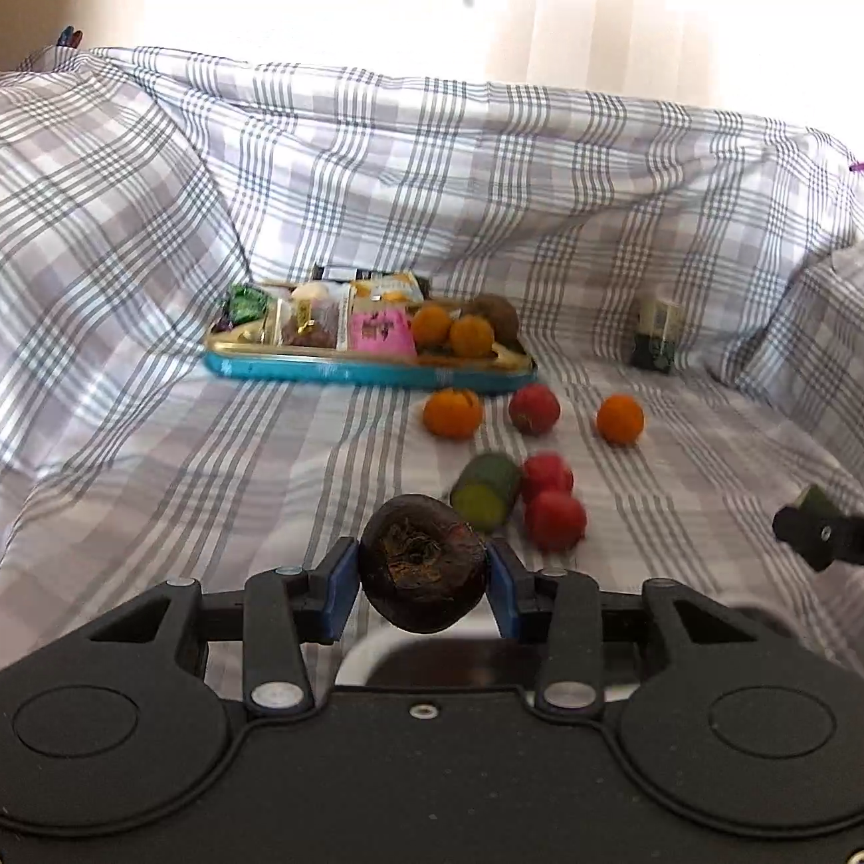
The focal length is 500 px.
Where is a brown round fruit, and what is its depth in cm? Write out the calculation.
Location: (422, 562)
Endpoints: (372, 517), (467, 612)
Size in pixels = sqrt((467 - 372)**2 + (612 - 517)**2) = 134 px
True size ~ 4.0 cm
Distance from the camera = focal length * true size / size in pixels = 500 * 4.0 / 134 = 14.9 cm
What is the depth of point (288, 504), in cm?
27.2
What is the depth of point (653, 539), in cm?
29.5
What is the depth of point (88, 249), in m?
0.32
